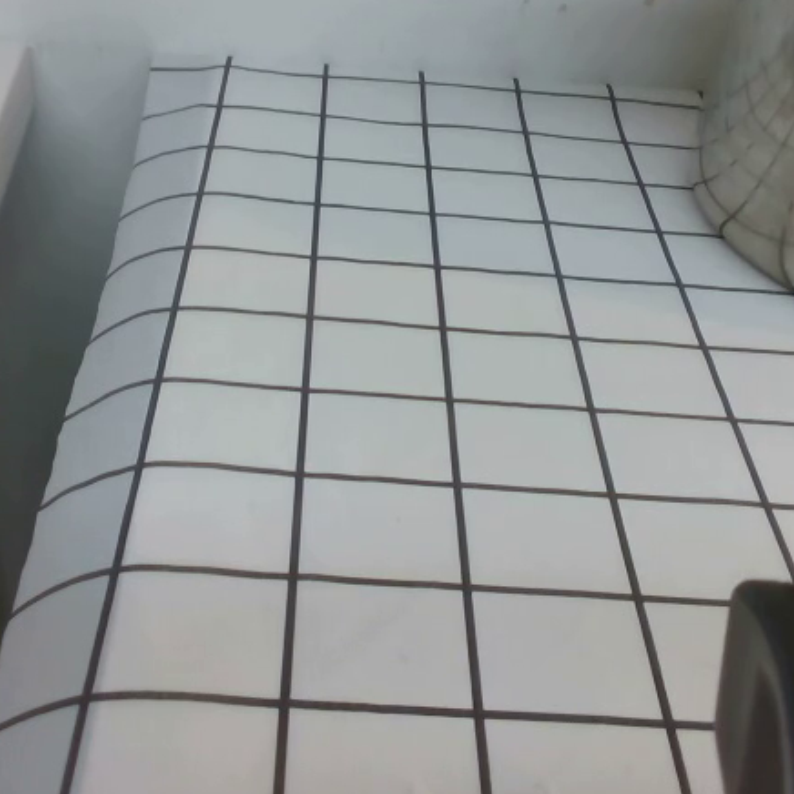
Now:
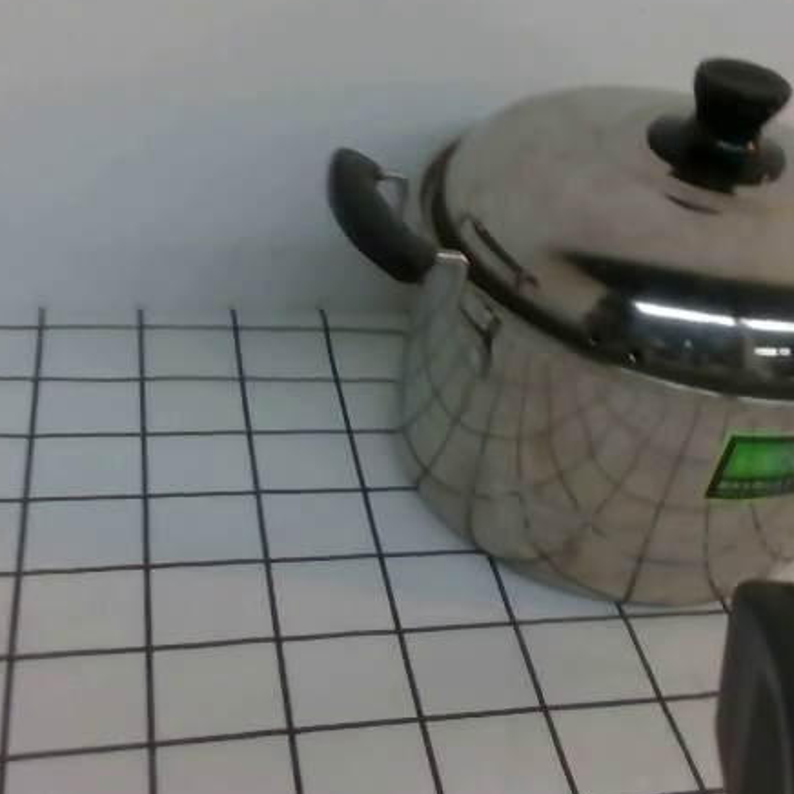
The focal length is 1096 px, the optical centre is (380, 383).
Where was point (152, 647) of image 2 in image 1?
[445, 328]
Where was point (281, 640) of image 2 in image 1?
[577, 339]
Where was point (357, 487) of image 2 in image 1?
[652, 228]
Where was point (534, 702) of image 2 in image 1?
out of view
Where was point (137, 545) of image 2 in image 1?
[428, 251]
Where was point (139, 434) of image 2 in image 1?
[424, 166]
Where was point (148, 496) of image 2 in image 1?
[435, 215]
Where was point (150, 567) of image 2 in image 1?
[440, 267]
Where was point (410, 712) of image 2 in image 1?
[720, 413]
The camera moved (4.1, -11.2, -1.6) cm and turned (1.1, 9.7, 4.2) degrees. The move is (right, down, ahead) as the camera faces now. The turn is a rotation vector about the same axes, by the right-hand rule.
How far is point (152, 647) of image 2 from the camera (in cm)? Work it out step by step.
In image 1: (445, 328)
Lens distortion: small
Without the rotation = (445, 328) rotated by (-1.1, -9.7, -4.2) degrees = (256, 351)
Parallax in y = 351 - 647 = -296 px
Pixels from centre = 351 - 383 = -32 px
Depth = (focal length × move down - pixels from centre × move ahead) / parallax = (1096 × (-11.2) - (-32) × (-1.6)) / (-296) = (-12275.2 - 51.2) / (-296) = -12326.4 / (-296) = 41.6 cm
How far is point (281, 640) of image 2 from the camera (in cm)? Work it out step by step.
In image 1: (577, 339)
Lens distortion: small
Without the rotation = (577, 339) rotated by (-1.1, -9.7, -4.2) degrees = (387, 353)
Parallax in y = 353 - 640 = -287 px
Pixels from centre = 353 - 383 = -30 px
Depth = (focal length × move down - pixels from centre × move ahead) / parallax = (1096 × (-11.2) - (-30) × (-1.6)) / (-287) = (-12275.2 - 48) / (-287) = -12323.2 / (-287) = 42.9 cm
